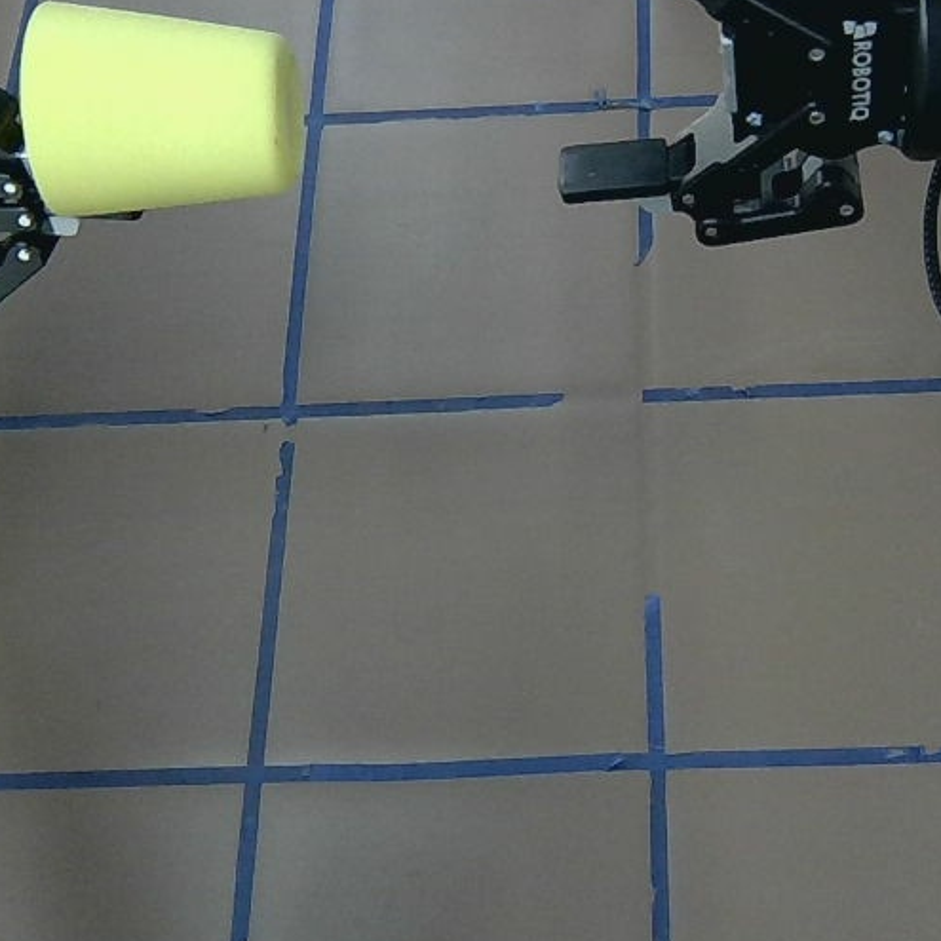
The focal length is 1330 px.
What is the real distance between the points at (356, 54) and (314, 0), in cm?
6.9
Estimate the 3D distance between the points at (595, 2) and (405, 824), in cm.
62.3
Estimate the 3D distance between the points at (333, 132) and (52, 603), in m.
0.385
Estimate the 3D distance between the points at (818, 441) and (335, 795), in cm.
37.1
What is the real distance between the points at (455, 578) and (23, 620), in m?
0.273
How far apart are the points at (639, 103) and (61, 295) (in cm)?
43.7
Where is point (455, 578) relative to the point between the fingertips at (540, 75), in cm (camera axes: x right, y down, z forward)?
-7.8, 21.2, 41.0
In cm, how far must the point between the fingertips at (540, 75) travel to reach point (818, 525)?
47.3
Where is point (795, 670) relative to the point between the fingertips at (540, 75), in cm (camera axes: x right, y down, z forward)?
13.2, 26.3, 37.7
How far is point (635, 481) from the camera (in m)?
0.861
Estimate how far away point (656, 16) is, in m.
1.011
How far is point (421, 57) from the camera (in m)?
1.010
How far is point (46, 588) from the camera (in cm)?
85.1
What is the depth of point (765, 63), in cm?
40.8
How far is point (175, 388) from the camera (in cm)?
90.7
